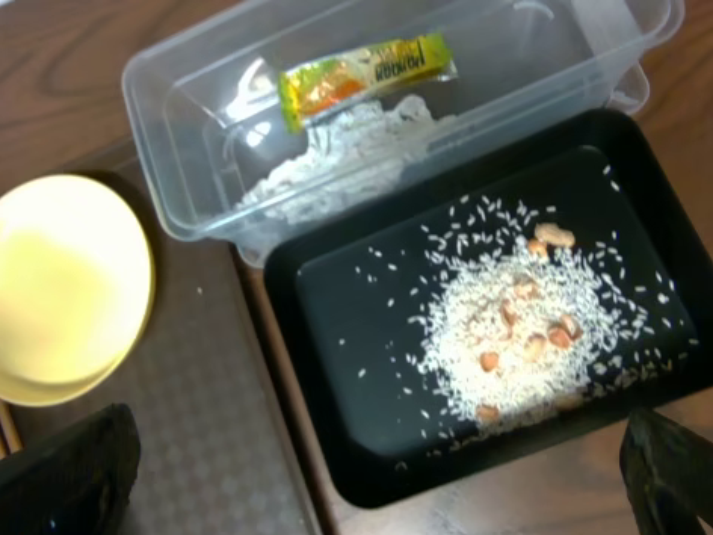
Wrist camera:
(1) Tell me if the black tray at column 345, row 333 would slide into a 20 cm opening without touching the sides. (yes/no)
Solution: no
